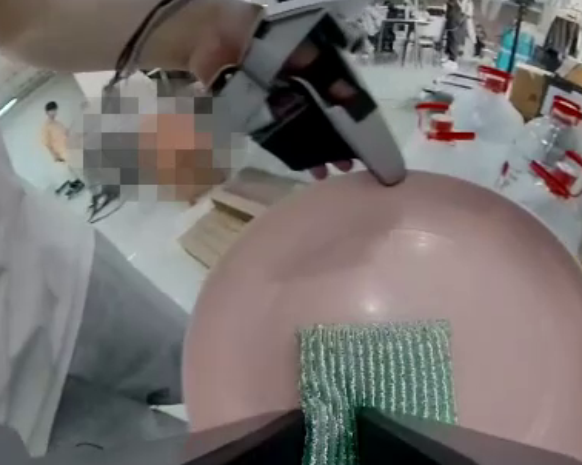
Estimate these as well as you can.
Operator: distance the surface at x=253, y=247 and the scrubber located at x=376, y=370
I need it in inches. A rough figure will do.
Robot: About 4 inches
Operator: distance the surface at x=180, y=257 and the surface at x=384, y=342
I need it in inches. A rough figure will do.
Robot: About 61 inches
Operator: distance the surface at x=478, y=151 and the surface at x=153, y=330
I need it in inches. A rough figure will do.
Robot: About 39 inches
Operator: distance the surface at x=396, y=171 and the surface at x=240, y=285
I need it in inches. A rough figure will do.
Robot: About 5 inches
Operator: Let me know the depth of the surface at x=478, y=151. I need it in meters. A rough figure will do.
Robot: About 0.66 meters
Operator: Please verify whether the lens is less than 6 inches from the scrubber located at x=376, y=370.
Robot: Yes
